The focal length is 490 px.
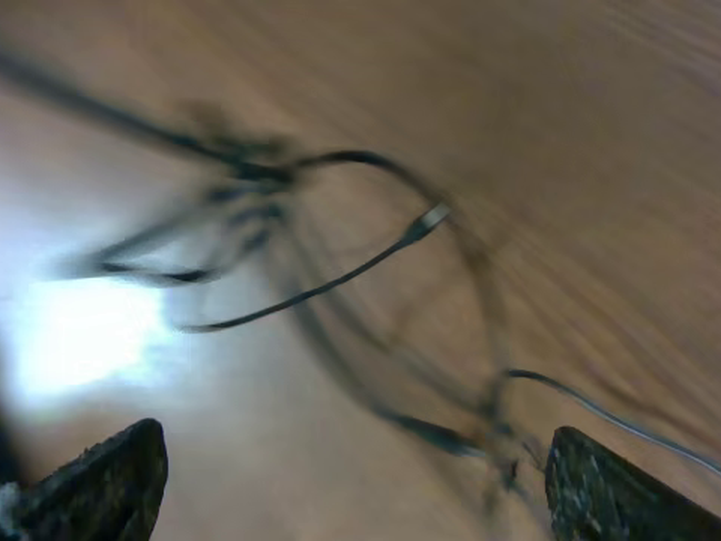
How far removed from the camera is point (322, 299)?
0.31 meters

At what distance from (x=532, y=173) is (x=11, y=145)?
1.565 ft

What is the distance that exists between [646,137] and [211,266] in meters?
0.28

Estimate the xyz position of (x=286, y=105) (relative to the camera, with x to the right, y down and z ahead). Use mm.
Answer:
(-56, -124, 366)

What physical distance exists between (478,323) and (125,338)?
0.812 feet

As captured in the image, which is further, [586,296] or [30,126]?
[30,126]

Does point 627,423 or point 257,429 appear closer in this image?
point 627,423

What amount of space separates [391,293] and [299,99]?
0.17 m

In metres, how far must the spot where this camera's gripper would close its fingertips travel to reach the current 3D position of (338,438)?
0.19

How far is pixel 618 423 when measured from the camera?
23.6 centimetres

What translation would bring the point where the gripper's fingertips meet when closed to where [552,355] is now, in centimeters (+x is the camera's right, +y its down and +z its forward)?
(10.0, 1.0, 16.0)

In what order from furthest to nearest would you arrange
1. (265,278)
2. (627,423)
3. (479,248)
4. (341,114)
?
(341,114) > (265,278) > (479,248) > (627,423)

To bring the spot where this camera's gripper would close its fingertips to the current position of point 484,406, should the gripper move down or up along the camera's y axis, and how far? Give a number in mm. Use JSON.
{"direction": "down", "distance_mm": 37}

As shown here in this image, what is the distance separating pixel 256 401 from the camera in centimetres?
30.1

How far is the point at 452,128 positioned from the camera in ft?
1.03

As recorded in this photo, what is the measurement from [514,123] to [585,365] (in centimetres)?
15.1

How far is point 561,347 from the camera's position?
254 millimetres

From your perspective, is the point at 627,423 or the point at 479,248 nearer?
the point at 627,423

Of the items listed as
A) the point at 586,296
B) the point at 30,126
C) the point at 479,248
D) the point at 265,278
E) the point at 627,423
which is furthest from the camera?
the point at 30,126

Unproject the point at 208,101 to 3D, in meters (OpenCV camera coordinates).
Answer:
(-0.124, -0.137, 0.395)

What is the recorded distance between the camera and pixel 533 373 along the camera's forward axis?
0.26m

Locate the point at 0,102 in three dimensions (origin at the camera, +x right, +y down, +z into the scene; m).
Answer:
(-0.368, -0.171, 0.493)

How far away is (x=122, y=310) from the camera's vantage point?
1.175ft

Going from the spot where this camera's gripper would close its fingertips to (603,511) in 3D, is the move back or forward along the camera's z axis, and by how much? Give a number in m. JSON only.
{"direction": "back", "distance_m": 0.020}

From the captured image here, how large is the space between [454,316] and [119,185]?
296 millimetres

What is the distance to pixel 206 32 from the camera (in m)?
0.42

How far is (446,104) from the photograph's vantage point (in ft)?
1.05
